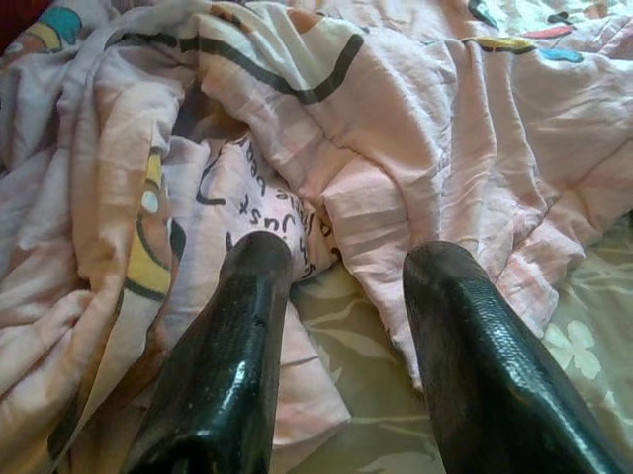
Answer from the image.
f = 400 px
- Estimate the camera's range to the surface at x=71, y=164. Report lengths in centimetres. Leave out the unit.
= 21.1
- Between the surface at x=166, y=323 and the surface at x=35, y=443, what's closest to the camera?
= surface at x=35, y=443
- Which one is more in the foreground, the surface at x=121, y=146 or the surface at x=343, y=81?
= surface at x=121, y=146
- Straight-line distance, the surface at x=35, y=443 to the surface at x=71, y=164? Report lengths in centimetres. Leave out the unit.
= 13.4
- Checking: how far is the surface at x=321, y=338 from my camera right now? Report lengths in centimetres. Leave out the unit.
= 26.4
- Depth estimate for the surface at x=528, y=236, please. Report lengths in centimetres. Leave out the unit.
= 29.8
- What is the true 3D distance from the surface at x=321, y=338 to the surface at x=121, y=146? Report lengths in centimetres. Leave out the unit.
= 16.5
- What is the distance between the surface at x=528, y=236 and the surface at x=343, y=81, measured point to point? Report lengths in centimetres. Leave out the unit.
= 18.2
